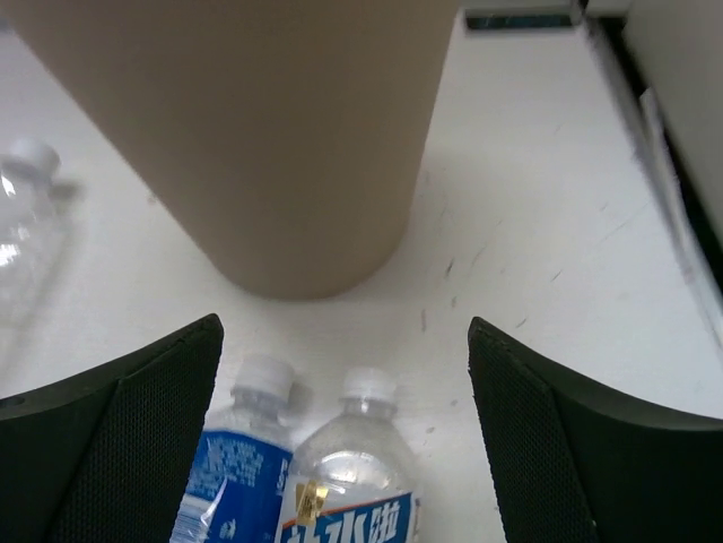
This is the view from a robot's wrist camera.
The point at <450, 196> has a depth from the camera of 33.9 centimetres.
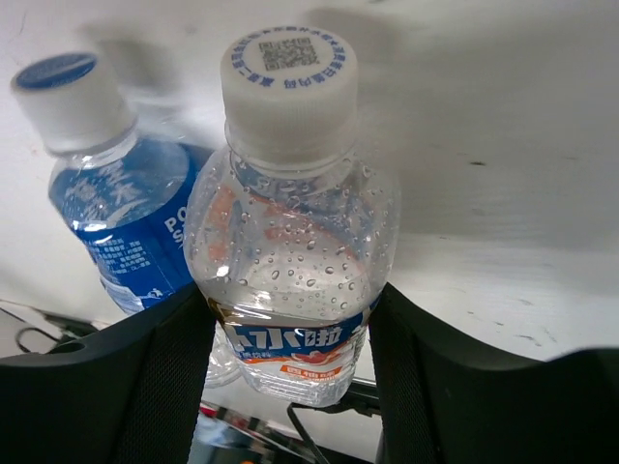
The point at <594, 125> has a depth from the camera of 10.3 centimetres.
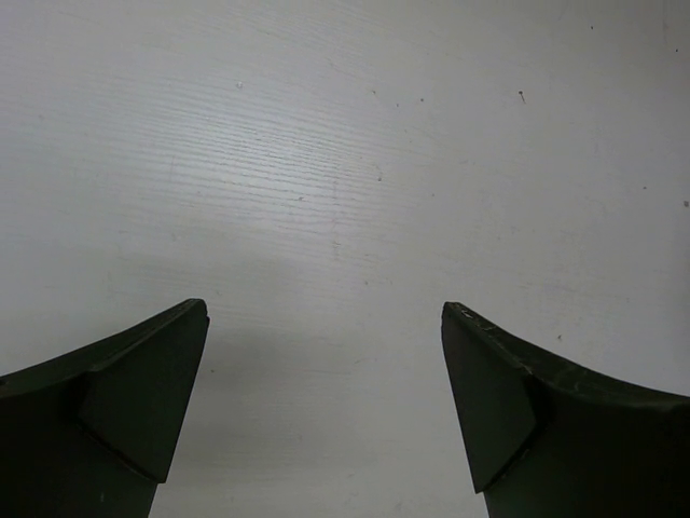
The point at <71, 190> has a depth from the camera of 24.0 centimetres.
